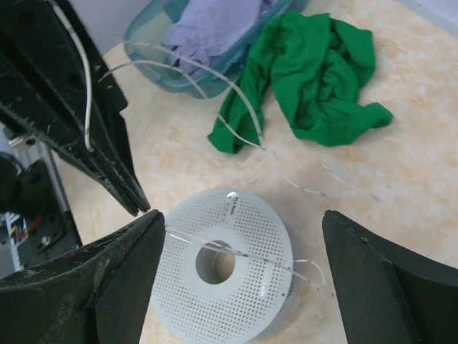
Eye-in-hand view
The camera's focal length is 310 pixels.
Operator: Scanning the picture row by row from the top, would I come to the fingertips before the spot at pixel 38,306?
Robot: yes
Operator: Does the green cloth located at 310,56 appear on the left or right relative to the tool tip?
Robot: right
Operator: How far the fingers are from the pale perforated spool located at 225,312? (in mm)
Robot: 262mm
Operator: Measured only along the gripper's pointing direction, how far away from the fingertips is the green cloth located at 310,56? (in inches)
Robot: 14.4in
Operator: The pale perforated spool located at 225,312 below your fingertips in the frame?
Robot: yes
